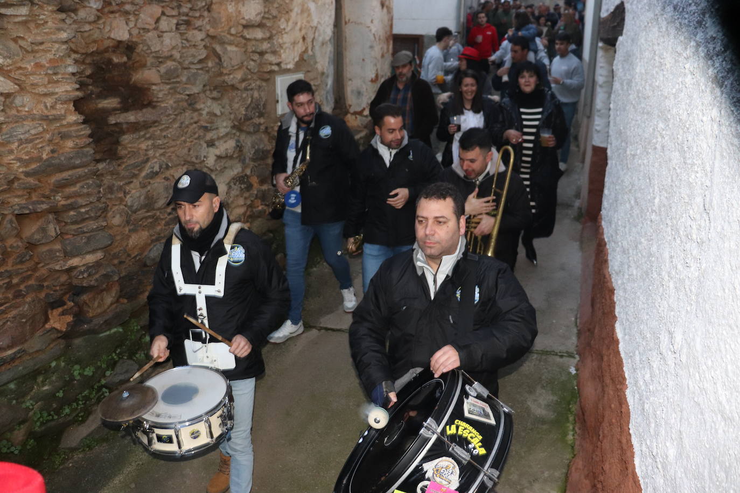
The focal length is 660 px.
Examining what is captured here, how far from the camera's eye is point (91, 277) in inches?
172

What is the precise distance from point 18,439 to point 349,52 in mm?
5414

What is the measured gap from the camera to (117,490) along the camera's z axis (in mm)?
4004

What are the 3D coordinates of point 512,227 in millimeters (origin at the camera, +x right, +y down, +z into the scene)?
(965, -130, 4469)

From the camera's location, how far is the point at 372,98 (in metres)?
7.73

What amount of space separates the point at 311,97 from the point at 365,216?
1008mm

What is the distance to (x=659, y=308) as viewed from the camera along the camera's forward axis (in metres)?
2.20

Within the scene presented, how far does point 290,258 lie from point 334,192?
27.2 inches

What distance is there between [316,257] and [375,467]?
454cm

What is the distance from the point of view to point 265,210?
20.3ft

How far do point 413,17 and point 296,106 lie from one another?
8.67 metres

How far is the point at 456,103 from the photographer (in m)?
6.23

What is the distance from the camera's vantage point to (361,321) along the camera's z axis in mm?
3146

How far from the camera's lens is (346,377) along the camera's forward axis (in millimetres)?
4988

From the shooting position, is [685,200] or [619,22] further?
[619,22]

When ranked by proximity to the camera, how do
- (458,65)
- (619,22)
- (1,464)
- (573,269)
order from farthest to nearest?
(458,65) → (573,269) → (619,22) → (1,464)

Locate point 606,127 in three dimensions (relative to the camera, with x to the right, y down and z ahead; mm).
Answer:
(2313, -1166, 6445)

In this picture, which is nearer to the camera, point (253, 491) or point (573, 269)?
point (253, 491)

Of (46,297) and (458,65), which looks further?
(458,65)

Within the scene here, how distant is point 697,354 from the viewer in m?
1.69

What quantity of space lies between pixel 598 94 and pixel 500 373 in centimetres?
353

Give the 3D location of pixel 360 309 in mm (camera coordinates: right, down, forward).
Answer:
(-45, 301, 3164)

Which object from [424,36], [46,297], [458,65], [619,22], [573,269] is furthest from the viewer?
[424,36]
